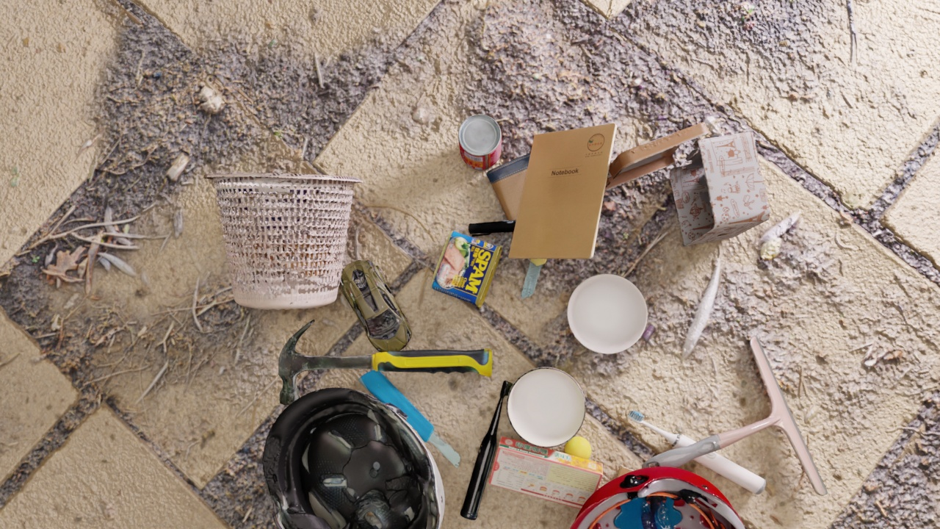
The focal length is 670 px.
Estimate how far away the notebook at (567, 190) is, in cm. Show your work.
Opposite edges: (575, 129), (552, 259)
True size across the line of sight ≈ 19.6 cm
Size in the image = √((575 - 552)² + (259 - 129)²) = 132 px
Distance from the camera = focal length × true size / size in the image = 670 × 19.6 / 132 = 99.5 cm
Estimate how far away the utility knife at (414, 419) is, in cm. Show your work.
Opposite edges: (366, 372), (458, 465)
True size across the line of sight ≈ 20.3 cm
Size in the image = √((458 - 366)² + (465 - 372)²) = 131 px
Distance from the camera = focal length × true size / size in the image = 670 × 20.3 / 131 = 103.8 cm
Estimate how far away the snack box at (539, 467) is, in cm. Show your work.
Opposite edges: (494, 459), (598, 487)
True size across the line of sight ≈ 16.0 cm
Size in the image = √((598 - 494)² + (487 - 459)²) = 108 px
Distance from the camera = focal length × true size / size in the image = 670 × 16.0 / 108 = 99.3 cm
